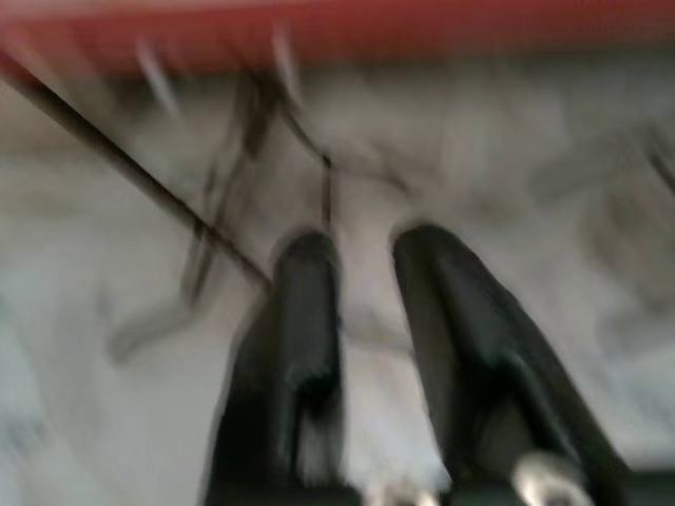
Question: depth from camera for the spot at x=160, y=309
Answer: 907 millimetres

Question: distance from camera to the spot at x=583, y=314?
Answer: 833 millimetres

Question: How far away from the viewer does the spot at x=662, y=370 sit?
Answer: 810 millimetres

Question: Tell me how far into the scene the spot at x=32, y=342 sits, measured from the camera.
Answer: 922 millimetres

